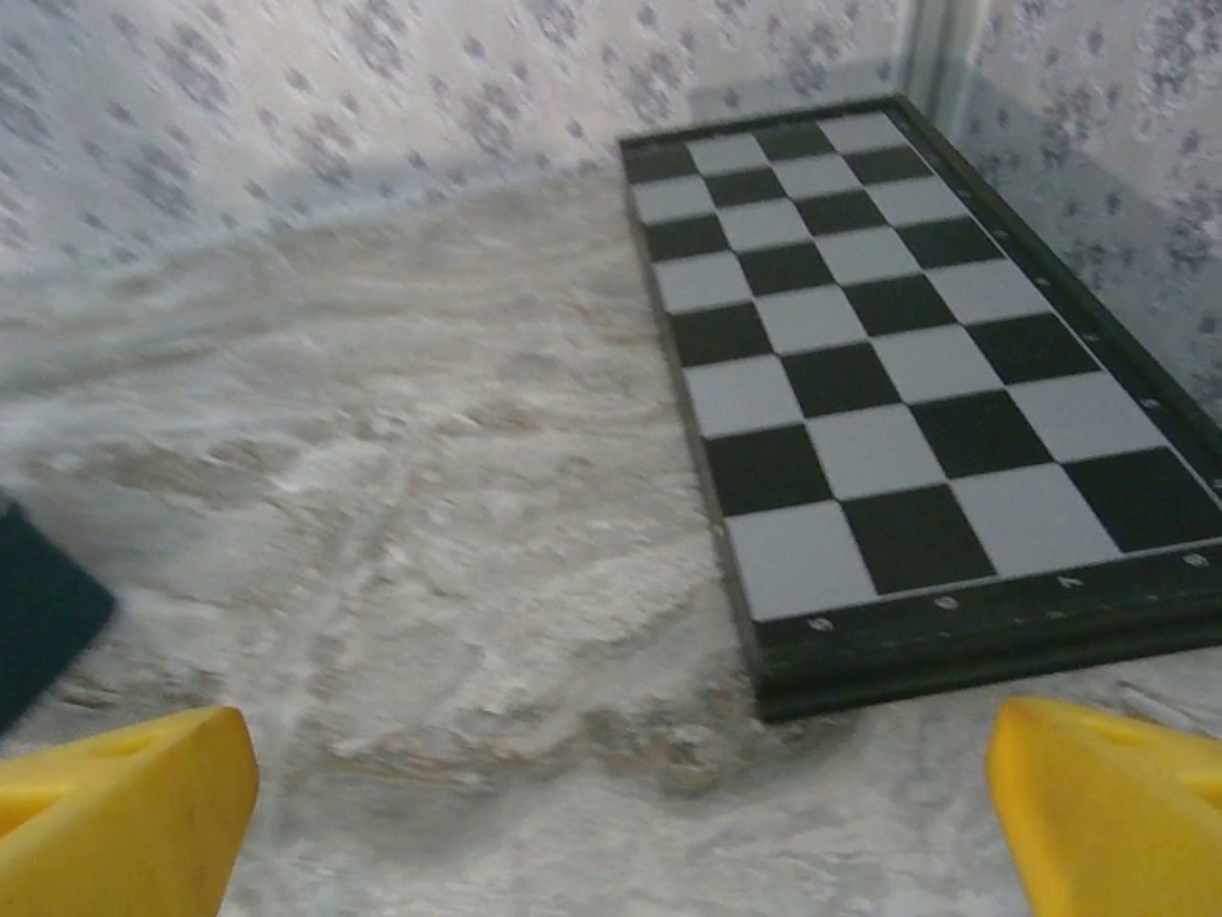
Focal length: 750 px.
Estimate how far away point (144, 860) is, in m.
0.075
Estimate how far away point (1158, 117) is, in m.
0.339
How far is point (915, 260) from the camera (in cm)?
33.4
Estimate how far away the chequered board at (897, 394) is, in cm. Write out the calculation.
True size: about 17.6 cm
Endpoints: (690, 431), (1145, 352)
Apparent size = sqrt((1145 - 690)^2 + (431 - 352)^2) = 462 px
Distance = focal length * true size / apparent size = 750 * 17.6 / 462 = 28.6 cm
